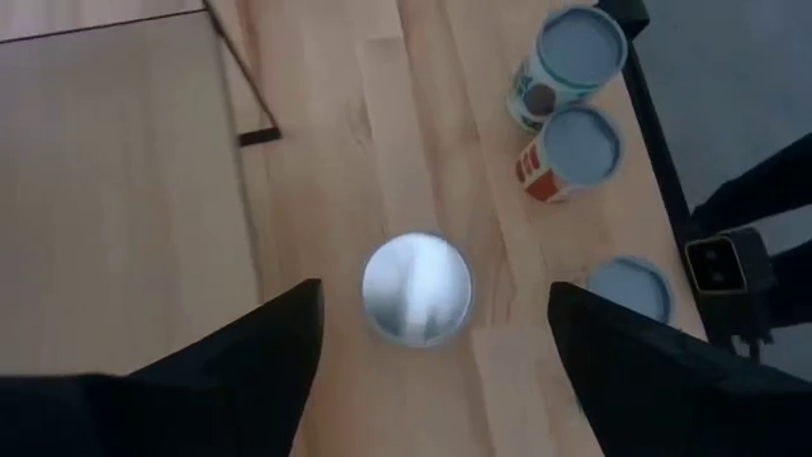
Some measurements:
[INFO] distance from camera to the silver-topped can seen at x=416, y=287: 0.239 meters.
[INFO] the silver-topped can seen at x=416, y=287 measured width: 0.064 meters.
